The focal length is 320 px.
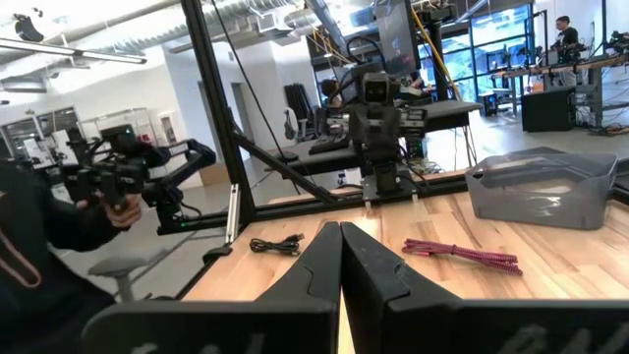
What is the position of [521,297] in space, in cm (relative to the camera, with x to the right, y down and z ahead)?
(24.0, 13.4, 36.0)

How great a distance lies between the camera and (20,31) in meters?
3.953

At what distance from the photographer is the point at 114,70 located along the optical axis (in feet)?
16.180

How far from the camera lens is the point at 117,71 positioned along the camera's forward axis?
4941 mm

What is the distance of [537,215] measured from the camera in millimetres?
495

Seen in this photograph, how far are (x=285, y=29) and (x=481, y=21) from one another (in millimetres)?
2963

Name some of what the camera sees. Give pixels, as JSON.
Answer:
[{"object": "black cable", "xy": [277, 245]}, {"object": "magenta cable", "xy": [460, 253]}]

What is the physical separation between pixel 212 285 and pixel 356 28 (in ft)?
16.530

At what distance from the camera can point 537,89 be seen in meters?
4.558

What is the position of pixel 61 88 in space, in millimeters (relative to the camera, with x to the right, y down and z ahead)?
(-3817, -1389, 4812)

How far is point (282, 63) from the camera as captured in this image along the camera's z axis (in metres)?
5.321

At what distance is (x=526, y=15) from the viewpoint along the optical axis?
178.72 inches

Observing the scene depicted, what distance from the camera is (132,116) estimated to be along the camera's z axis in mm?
5004

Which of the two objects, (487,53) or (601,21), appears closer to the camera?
(601,21)

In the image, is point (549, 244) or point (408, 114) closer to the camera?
point (549, 244)

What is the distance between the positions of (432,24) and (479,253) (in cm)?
124.3

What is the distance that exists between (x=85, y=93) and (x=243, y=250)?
5602mm
